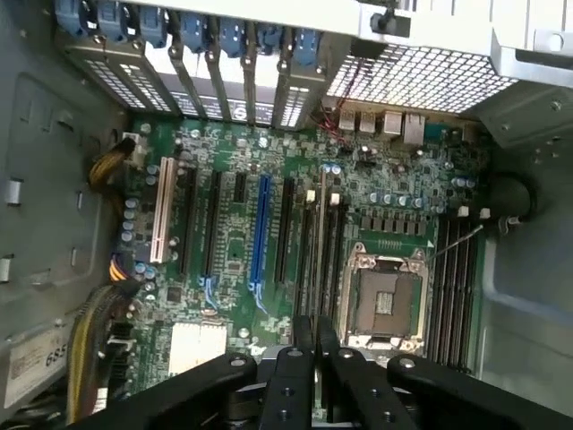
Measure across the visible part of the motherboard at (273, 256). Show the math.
Physical size ≈ 26.6 cm
Endpoints: (117, 254), (432, 259)
Apparent size = √((432 - 117)² + (259 - 254)²) = 315 px
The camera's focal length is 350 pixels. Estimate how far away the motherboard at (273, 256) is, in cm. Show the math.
Depth = focal length · physical size / apparent size = 350 · 26.6 / 315 = 29.6 cm
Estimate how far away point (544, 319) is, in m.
0.254
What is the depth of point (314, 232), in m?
0.308
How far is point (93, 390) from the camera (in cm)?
22.3
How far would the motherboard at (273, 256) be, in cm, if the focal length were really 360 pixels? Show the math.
Depth = focal length · physical size / apparent size = 360 · 26.6 / 315 = 30.4 cm
